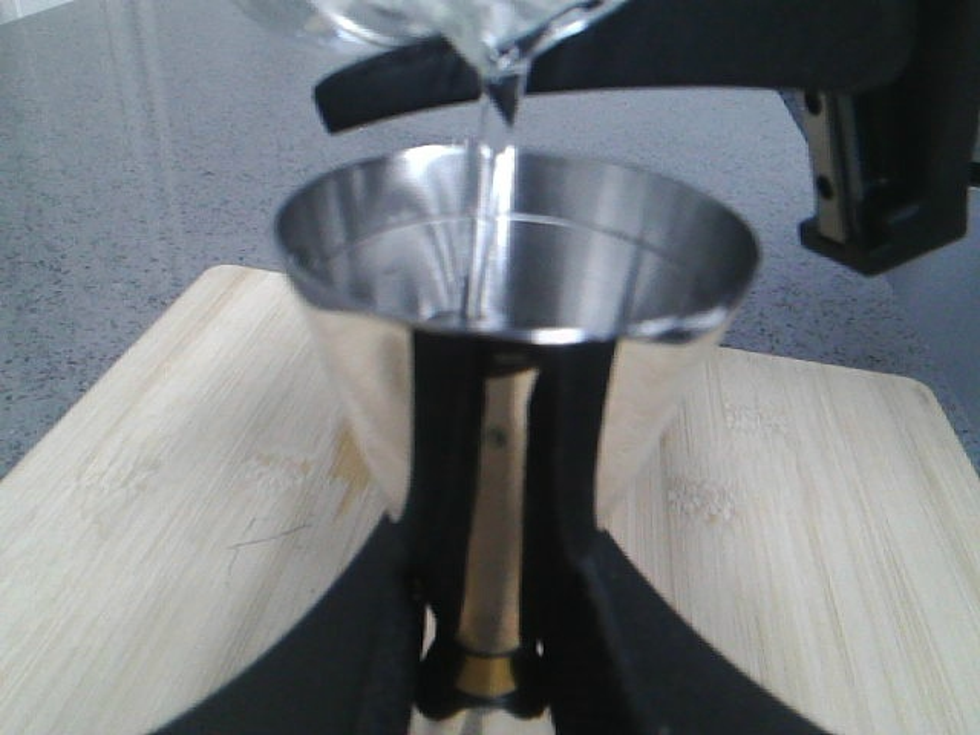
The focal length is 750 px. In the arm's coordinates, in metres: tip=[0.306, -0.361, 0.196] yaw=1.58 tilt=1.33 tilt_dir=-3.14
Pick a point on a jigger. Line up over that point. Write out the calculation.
Jigger: pixel (498, 417)
Spot straight below the gripper: (488, 551)
Error right in the image: about -0.003 m
Error up in the image: about -0.033 m, after correcting for the viewing angle (in raw pixels, the point is above the landing spot)
Image right, in the arm's axes = (cos(yaw), sin(yaw)) = (cos(1.58), sin(1.58)) = (-0.009, 1.000)
Image up, in the arm's axes = (-sin(yaw), cos(yaw)) = (-1.000, -0.009)
Move = error right * image right + error up * image up = -0.003 * (-0.009, 1.000) + (-0.033) * (-1.000, -0.009) = (0.033, -0.003) m
Goal = tip + move = (0.306, -0.361) + (0.033, -0.003) = (0.339, -0.364) m
Length of the move = sqrt(0.033^2 + (-0.003)^2) = 0.033 m
Already lined up (within 0.02 m)? 0.033 >= 0.02, so no
